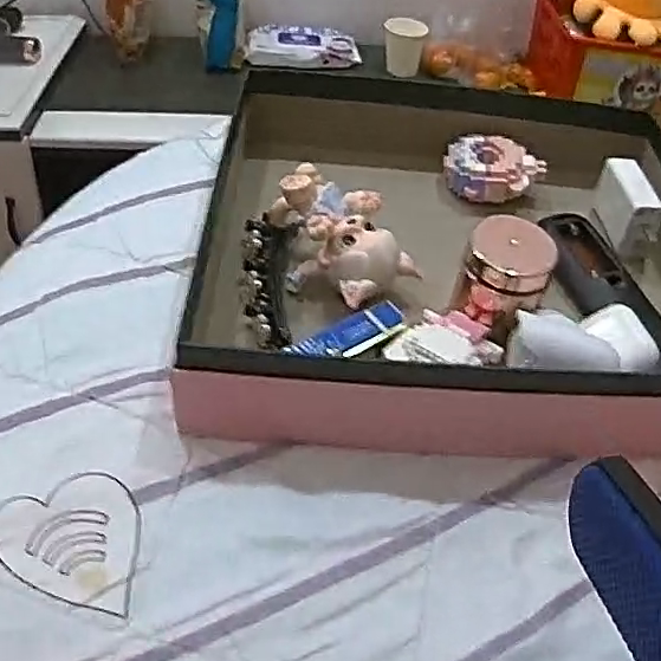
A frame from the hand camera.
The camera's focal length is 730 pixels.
Query: distance camera the white cup
(Unit: centimetres)
Result: 118.0 centimeters.
Query: Give me the direct distance from the rose-gold jar near column 505, row 272 to the white cup near column 407, row 38. (Unit: centimetres)
Result: About 94.2 centimeters, straight-line.
Query: How wide is the rose-gold jar where the fingers would close on it in centimetres?
Result: roughly 4.1 centimeters
